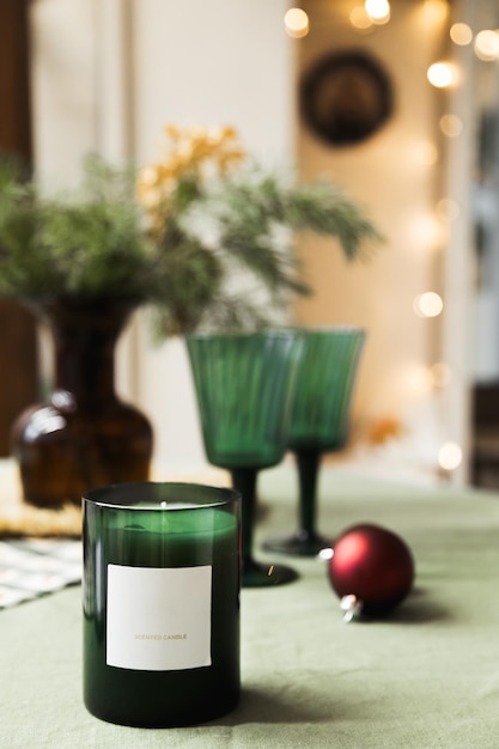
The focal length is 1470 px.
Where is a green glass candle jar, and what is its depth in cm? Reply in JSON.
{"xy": [162, 602], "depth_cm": 73.5}
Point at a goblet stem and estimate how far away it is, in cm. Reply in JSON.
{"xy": [247, 531], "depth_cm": 96.5}
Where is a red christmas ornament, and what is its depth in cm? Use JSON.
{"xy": [370, 570], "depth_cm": 88.8}
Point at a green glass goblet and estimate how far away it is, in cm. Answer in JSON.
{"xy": [245, 419], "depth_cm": 94.8}
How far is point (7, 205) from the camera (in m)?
1.125
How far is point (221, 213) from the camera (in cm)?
115.1
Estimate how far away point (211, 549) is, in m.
0.748
